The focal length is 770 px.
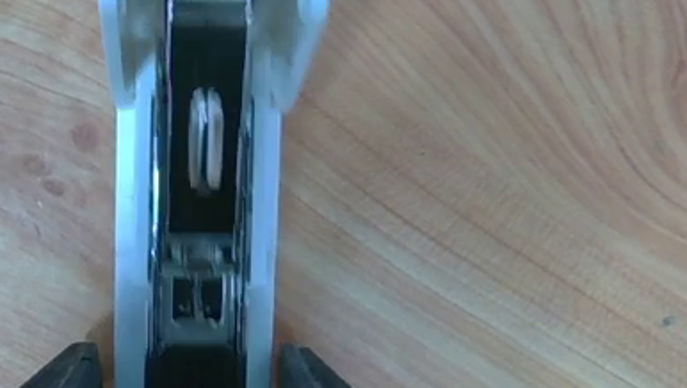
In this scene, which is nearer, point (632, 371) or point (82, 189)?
point (82, 189)

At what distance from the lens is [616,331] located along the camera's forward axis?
0.166 metres

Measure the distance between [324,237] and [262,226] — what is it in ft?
0.078

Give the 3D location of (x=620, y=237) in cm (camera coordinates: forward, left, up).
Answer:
(16.6, -5.4, -0.9)

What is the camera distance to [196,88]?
0.403ft

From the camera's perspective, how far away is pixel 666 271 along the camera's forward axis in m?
0.168

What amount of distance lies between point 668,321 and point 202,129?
0.346ft

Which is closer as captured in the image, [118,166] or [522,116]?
[118,166]

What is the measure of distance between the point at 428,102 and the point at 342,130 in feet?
0.057

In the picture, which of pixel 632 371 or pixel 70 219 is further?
pixel 632 371

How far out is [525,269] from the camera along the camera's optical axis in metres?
0.162

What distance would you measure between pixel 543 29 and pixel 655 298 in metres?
0.059

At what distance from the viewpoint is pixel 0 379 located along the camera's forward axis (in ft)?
0.456

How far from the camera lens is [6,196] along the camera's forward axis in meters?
0.139

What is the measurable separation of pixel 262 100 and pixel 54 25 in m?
0.046

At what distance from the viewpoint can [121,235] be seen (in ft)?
0.440

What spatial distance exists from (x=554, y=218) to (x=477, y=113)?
0.086ft

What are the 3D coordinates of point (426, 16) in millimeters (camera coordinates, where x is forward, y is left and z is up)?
(157, -15, 34)

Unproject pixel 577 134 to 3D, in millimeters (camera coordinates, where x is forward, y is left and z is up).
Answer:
(164, -45, 11)

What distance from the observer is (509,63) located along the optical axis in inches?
6.32

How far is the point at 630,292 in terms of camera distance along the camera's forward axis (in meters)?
0.167
